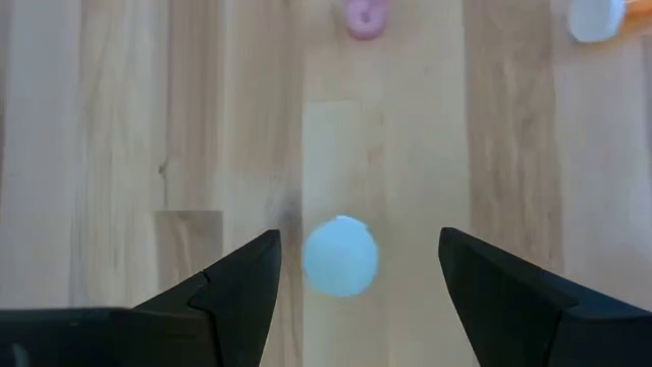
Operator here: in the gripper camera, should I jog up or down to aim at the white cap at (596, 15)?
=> In image space, the end effector points at the white cap at (596, 15) after moving up.
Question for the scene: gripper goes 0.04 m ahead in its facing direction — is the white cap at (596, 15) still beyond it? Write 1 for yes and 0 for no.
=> 1
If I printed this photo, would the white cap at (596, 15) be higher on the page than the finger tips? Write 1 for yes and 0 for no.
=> 1.
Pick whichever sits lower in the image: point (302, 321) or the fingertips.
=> In the image, point (302, 321) appears lower than the fingertips.
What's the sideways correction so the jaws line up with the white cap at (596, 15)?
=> The left/right gap between the gripper fingers and the white cap at (596, 15) measures 0.121 m right.
